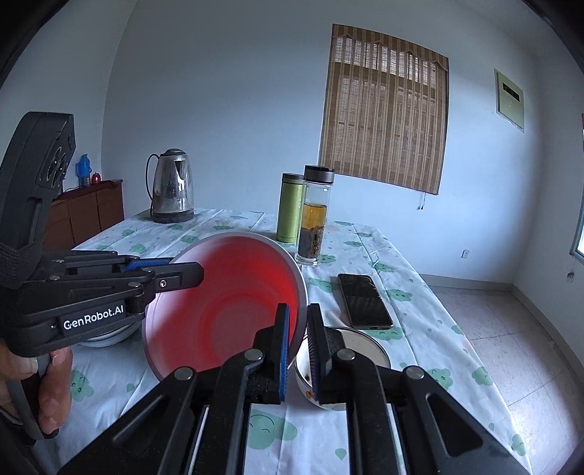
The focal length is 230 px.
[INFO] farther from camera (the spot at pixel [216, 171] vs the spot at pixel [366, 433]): spot at pixel [216, 171]
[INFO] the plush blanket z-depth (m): no plush blanket in this image
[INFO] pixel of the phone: [364, 299]
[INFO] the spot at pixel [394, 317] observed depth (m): 0.350
